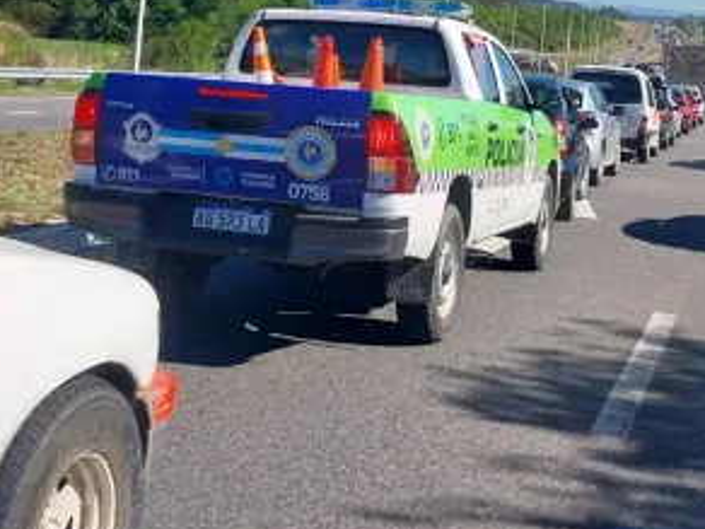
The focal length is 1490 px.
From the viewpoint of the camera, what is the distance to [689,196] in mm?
21568

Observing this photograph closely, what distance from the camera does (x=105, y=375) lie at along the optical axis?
432 cm

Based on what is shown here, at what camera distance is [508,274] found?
40.4 ft

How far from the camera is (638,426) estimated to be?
7373 mm

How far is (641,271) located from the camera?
1304 cm

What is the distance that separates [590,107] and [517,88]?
11.5 metres

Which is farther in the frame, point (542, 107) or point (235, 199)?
point (542, 107)

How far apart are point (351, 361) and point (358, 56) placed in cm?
254

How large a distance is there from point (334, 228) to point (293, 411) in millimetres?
1121

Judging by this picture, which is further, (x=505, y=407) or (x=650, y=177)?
(x=650, y=177)

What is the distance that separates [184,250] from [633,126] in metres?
20.9

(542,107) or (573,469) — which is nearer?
(573,469)

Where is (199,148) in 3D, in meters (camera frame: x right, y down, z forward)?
(-0.83, -0.63, 8.07)

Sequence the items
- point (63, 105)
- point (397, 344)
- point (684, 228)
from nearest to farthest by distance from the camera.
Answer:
1. point (397, 344)
2. point (684, 228)
3. point (63, 105)

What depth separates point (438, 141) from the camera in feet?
27.6

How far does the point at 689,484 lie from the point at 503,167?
432 cm

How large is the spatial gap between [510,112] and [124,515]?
6.69 meters

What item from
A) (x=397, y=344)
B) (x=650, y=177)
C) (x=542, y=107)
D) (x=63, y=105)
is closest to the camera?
(x=397, y=344)

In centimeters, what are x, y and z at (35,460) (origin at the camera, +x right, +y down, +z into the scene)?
(-79, 49, 373)

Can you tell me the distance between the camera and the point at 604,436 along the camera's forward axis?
7.13 meters

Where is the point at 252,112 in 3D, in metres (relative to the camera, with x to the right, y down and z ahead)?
(-0.53, -0.80, 7.86)

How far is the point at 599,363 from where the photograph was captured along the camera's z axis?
886 cm

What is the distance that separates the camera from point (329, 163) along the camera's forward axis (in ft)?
25.7
